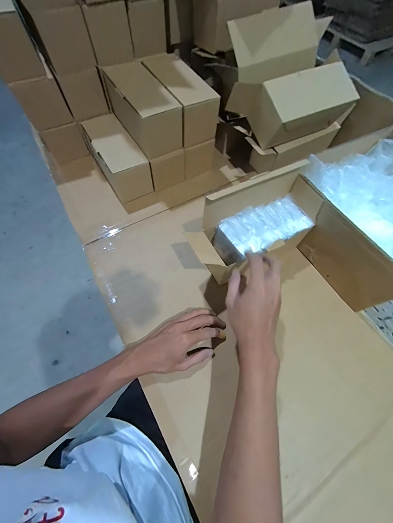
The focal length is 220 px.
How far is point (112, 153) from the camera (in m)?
0.54
